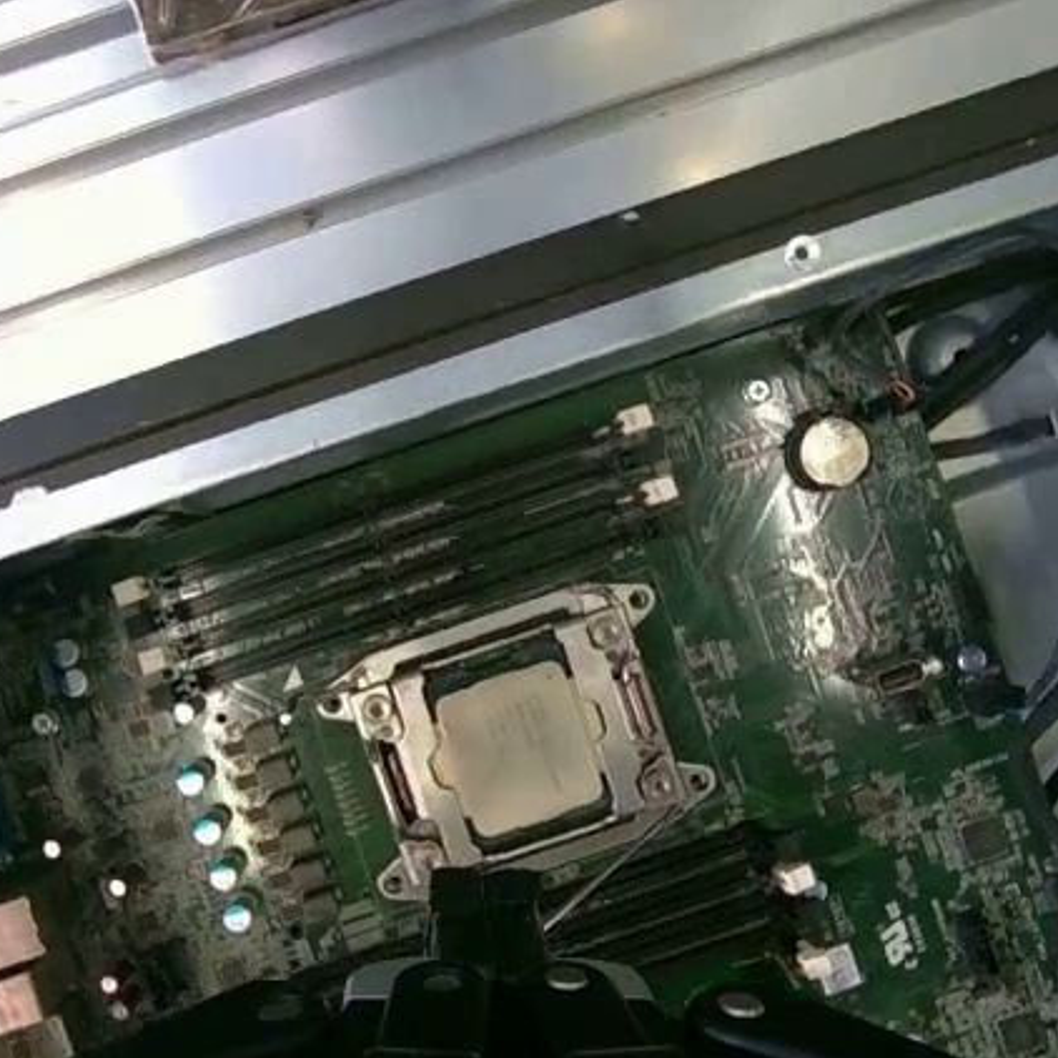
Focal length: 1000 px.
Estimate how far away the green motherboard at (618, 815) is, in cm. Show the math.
True size ≈ 27.9 cm
Endpoints: (44, 979), (999, 707)
Size in pixels = √((999 − 44)² + (979 − 707)²) = 993 px
Depth = focal length × true size ÷ size in pixels = 1000 × 27.9 ÷ 993 = 28.1 cm
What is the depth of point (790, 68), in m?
0.315
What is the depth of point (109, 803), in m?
0.291
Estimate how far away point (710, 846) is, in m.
0.287
